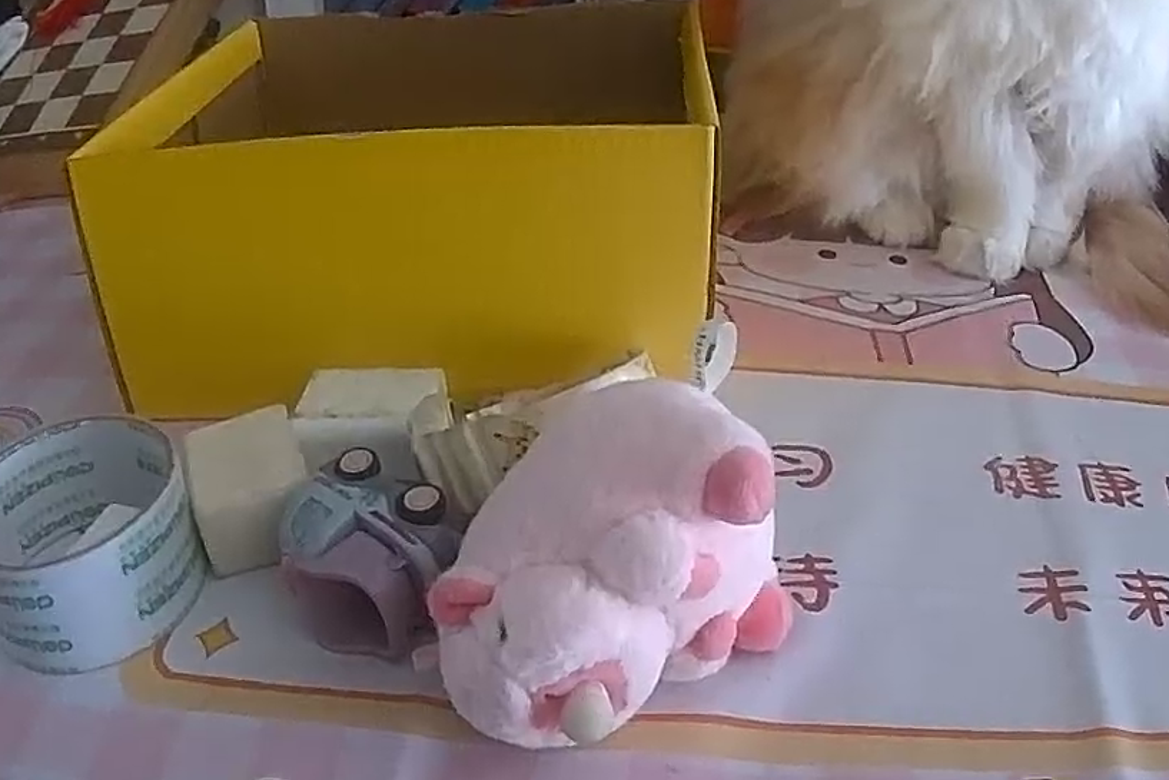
Prompt: The fluffy orange-white cat is where the pink plush pig needs to go. Does it have to move closer to the camera or farther from the camera?
Response: Farther.

Prompt: Vertically in the frame, which direction is the pink plush pig from the fluffy orange-white cat: down or up?
Response: Down.

Prompt: Is the pink plush pig less than 0.06 m in width?
Response: Nope.

